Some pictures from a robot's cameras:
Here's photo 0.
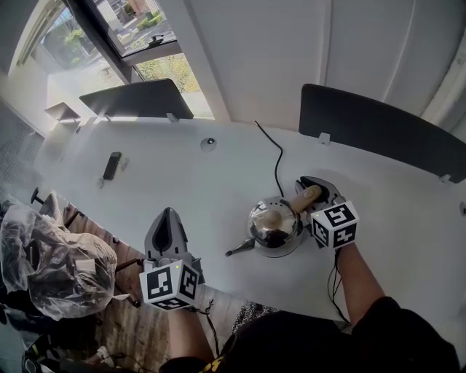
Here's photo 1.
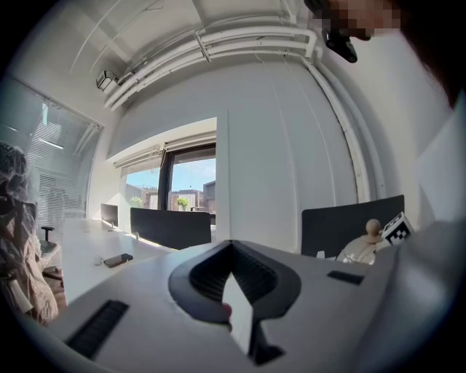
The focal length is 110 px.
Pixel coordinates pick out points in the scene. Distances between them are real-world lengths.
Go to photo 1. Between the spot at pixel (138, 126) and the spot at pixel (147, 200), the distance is 1061mm.
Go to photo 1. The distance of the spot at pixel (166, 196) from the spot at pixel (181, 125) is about 797mm.
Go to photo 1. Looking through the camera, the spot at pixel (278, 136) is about 740mm away.
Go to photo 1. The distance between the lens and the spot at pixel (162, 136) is 1023mm.
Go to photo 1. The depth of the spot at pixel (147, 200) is 1201mm.
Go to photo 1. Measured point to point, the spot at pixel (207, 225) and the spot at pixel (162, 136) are 1097mm apart.
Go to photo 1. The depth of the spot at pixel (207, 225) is 533mm.
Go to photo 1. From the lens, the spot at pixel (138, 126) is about 1157mm away.
